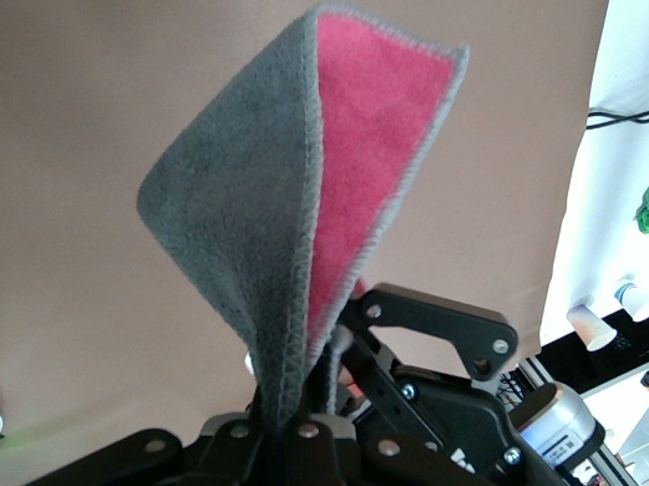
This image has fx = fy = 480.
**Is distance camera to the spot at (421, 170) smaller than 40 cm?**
no

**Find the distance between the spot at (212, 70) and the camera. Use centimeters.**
In this image, the depth of the spot at (212, 70) is roughly 45.4 cm.

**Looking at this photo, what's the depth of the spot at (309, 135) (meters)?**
Measured from the camera, the spot at (309, 135) is 0.161 m away.

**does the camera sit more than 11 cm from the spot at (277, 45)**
yes

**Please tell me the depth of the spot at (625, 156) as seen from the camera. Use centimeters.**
Looking through the camera, the spot at (625, 156) is about 78.7 cm away.

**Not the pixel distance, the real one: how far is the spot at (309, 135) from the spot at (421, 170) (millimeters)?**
The vector from the spot at (309, 135) to the spot at (421, 170) has a length of 499 mm.

